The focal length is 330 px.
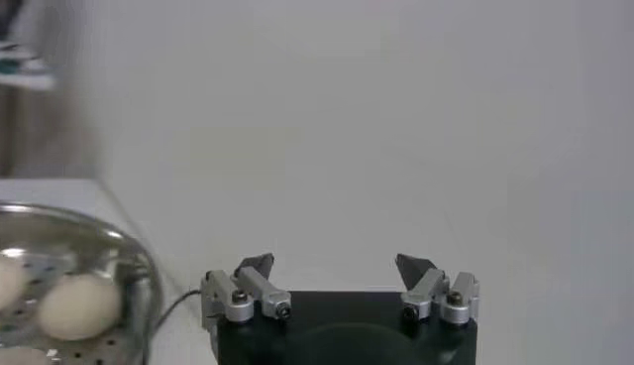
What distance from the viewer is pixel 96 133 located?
35.29 inches

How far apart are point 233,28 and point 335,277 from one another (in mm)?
443

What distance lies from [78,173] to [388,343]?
114.1cm

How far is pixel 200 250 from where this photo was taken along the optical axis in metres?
0.628

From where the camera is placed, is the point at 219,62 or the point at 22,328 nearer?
the point at 22,328

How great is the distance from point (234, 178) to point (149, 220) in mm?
323

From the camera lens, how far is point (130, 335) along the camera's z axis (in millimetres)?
354

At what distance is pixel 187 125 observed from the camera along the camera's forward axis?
25.35 inches

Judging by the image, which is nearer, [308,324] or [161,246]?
[308,324]

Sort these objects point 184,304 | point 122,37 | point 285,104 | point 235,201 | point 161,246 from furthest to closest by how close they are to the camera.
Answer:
point 122,37 > point 161,246 > point 184,304 > point 235,201 > point 285,104

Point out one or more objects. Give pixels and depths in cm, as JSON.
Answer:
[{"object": "baozi", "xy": [80, 305], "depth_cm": 34.4}, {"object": "steamer", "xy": [134, 260], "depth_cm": 39.2}]

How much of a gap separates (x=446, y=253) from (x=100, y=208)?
30.69 inches

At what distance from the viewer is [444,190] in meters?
0.353

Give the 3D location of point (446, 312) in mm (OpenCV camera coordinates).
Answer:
(56, 57, 143)

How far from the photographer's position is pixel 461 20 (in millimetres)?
339

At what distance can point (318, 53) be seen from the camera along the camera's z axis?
1.464 feet

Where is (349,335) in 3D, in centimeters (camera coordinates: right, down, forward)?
(1.1, 6.0, 12.9)

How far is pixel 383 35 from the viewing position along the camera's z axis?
0.389 meters
